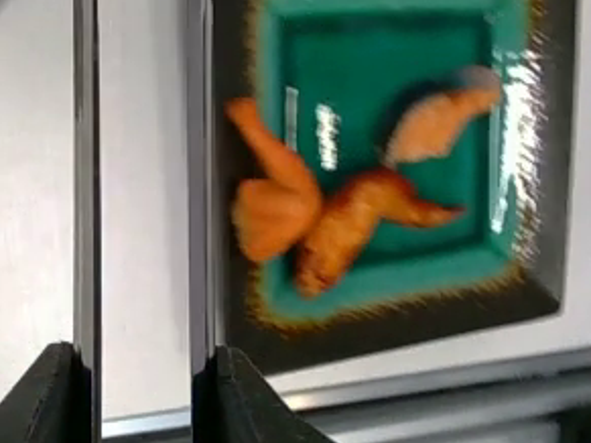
Point (342,194): more than 88 centimetres from the lens or not? (yes/no) -> No.
Work out how far point (110,53) is from the camera's viewpoint. Answer in cm. Round it. Spell it out. -> Thirty-four centimetres.
I'm trying to tell which is farther from the camera, point (230,250) or point (386,383). -> Point (386,383).
Which is more close to camera, point (376,114) or point (63,179)? -> Point (63,179).
Depth of point (41,374) from the viewer, in cm? Round it. Spell it out. -> Twelve centimetres.
Measure the straight-line distance from point (376,114) to point (386,383). Answer in cm. Round it. Spell it out. -> Fifteen centimetres.
